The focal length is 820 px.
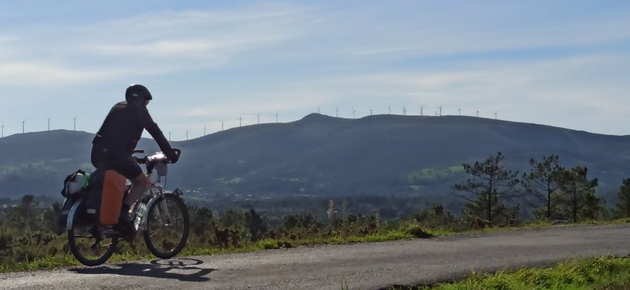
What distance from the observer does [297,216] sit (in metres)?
31.4

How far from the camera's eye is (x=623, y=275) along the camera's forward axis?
8450mm

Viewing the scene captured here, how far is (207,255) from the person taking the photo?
10316mm

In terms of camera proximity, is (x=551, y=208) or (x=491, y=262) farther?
(x=551, y=208)

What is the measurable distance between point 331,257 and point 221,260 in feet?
4.36

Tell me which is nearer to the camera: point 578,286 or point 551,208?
point 578,286

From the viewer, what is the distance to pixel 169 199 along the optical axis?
1063 cm

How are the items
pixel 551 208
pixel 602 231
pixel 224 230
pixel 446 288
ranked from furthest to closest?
pixel 551 208, pixel 602 231, pixel 224 230, pixel 446 288

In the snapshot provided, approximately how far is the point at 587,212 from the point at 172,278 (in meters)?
34.2

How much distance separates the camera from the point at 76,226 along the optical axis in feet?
30.6

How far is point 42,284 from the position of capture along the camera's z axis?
7.42 meters

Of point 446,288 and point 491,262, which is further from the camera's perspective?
point 491,262

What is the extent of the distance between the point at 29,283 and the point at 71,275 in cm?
68

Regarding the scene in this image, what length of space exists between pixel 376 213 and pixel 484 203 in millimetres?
43105

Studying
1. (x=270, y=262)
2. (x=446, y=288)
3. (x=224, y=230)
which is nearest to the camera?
(x=446, y=288)

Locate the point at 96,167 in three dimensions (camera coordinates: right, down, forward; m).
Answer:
(-2.55, 0.26, 9.58)

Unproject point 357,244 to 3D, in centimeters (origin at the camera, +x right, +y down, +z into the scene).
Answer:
(62, 145, 1193)

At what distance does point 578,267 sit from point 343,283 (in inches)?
112

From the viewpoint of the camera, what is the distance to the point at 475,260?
9.64 meters

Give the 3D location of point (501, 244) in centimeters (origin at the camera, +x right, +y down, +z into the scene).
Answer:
(272, 146, 1185)

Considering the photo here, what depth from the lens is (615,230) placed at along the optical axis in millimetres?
14796

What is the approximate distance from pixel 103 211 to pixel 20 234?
4298 mm

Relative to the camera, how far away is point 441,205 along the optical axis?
3146 cm
